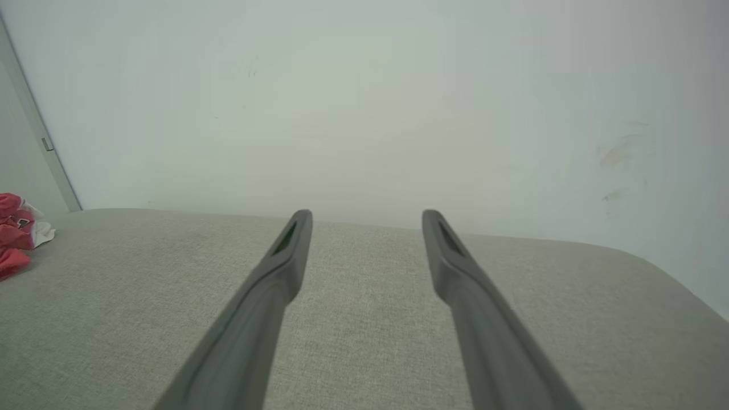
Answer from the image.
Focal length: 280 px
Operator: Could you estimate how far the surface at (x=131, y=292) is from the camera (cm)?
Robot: Roughly 31.1 cm
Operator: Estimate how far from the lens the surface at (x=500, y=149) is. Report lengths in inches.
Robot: Roughly 21.7 in
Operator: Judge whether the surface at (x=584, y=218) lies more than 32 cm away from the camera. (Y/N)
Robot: Y
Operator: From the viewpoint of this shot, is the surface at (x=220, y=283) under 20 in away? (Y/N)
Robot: Y
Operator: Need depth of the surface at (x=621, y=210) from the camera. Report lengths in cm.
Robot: Roughly 56.0 cm
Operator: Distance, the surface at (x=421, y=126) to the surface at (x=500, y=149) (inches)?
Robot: Roughly 6.4 in
